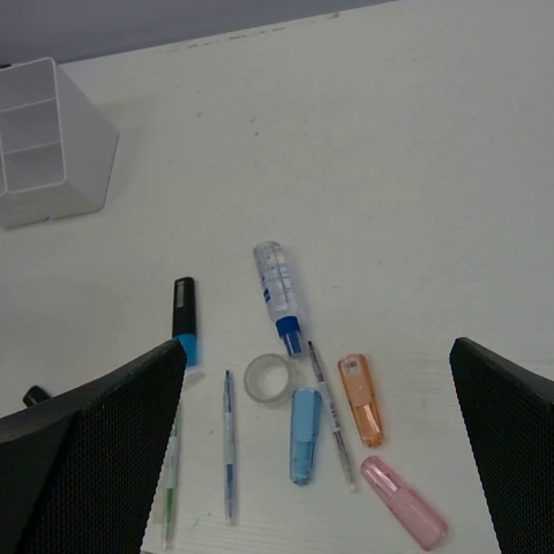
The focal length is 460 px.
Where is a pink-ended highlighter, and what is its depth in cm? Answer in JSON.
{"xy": [424, 524], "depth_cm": 36.3}
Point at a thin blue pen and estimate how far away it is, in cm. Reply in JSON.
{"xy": [229, 432], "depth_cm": 45.1}
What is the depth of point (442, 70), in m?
0.549
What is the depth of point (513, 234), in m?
0.447
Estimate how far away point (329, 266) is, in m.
0.492
